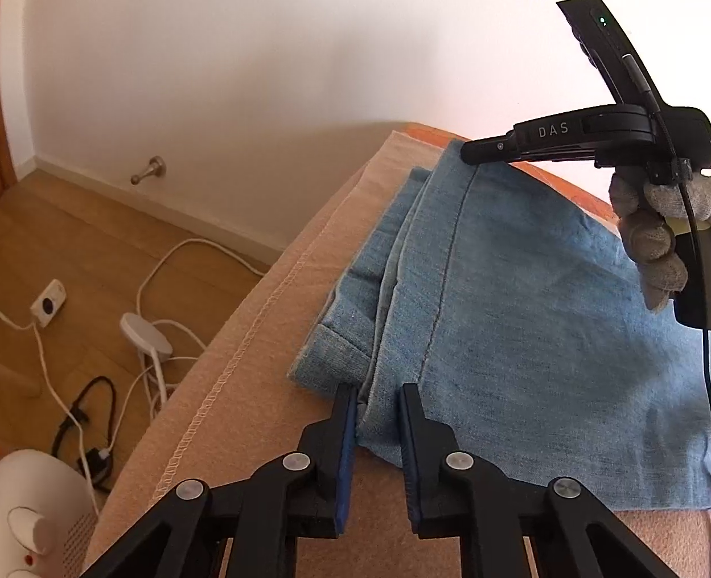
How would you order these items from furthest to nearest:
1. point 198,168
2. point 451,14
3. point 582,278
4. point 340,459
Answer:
point 198,168 → point 451,14 → point 582,278 → point 340,459

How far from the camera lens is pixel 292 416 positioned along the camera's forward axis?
0.119 meters

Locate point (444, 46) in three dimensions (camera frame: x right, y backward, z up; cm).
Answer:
(9.9, -32.9, 28.6)

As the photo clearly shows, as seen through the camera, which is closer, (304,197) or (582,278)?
(582,278)

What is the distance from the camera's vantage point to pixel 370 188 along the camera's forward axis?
23.9 cm

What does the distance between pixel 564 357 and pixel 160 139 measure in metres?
0.710

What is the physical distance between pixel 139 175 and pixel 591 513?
0.771 m

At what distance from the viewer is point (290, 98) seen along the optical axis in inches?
17.43

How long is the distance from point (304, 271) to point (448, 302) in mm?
71

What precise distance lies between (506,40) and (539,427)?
0.395 m

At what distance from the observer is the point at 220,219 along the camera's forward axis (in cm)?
65.6

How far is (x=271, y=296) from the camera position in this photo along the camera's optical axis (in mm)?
158

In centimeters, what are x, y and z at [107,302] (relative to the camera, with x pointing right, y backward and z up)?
(-45.3, -52.2, -1.9)

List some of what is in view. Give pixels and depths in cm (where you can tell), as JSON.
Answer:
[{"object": "power strip", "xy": [49, 296]}, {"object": "white heater", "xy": [15, 524]}, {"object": "peach blanket", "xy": [248, 381], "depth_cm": 12.6}]

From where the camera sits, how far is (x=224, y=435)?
0.109 metres

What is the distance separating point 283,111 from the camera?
46.0cm

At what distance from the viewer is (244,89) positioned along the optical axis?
17.67 inches

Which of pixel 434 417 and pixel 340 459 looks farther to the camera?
pixel 434 417
